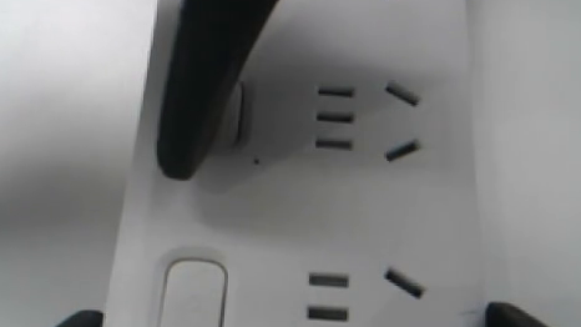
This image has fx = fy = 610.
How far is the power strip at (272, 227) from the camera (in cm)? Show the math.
Actual size: about 6.9 cm
Endpoints: (120, 227), (479, 227)
Size in pixels = 479 - 120 = 359 px
Depth = focal length * actual size / size in pixels = 610 * 6.9 / 359 = 11.7 cm
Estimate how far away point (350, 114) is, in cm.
12.7
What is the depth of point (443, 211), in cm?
12.1
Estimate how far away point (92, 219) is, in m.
0.148
